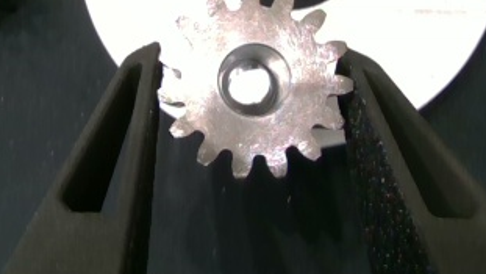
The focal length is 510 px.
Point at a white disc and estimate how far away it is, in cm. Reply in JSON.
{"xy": [410, 14], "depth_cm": 16.1}
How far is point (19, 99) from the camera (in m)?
0.171
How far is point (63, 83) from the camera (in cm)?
17.1
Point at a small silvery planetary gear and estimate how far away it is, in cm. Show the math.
Location: (257, 86)
Endpoints: (175, 60), (336, 103)
Size in the image = √((336 − 175)² + (103 − 60)²) = 167 px
Real size ≈ 3.6 cm
Distance from the camera = focal length × real size / size in the image = 510 × 3.6 / 167 = 11.0 cm
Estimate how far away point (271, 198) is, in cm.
16.2
